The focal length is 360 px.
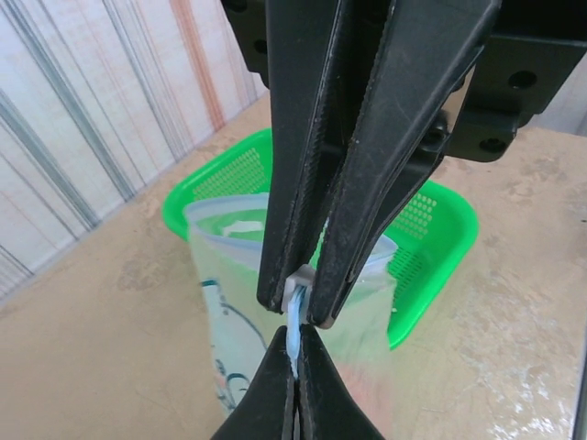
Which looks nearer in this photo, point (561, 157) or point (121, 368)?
point (121, 368)

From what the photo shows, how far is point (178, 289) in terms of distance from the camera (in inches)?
20.44

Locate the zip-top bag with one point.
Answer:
(229, 312)

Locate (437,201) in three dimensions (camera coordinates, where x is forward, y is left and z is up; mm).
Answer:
(457, -190, 21)

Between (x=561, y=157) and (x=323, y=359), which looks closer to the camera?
(x=323, y=359)

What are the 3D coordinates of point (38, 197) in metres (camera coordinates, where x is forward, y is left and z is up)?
(0.567, 0.402, 0.032)

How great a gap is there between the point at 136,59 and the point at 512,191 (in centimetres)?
67.2

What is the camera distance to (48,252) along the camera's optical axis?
608 millimetres

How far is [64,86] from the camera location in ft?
1.788

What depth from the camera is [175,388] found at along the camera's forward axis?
0.421m

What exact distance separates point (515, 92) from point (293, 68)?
7.0 centimetres

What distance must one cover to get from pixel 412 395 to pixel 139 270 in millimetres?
417

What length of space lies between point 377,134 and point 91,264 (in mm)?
611

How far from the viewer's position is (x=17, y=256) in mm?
571

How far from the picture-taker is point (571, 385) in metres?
0.372

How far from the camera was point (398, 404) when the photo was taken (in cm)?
38.0

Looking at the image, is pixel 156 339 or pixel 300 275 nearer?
pixel 300 275

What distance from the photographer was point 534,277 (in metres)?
0.461
